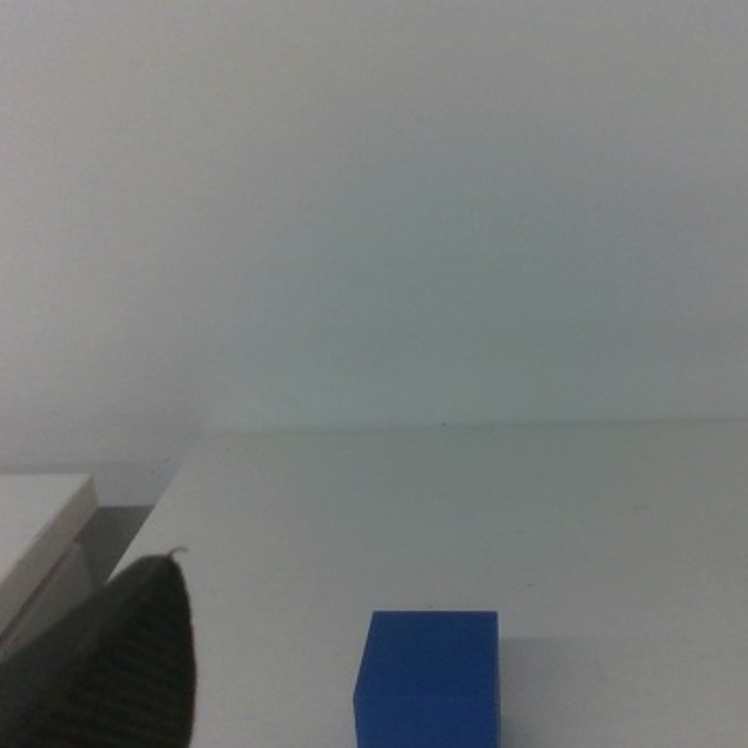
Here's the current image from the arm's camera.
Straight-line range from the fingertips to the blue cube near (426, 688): 0.24 metres.
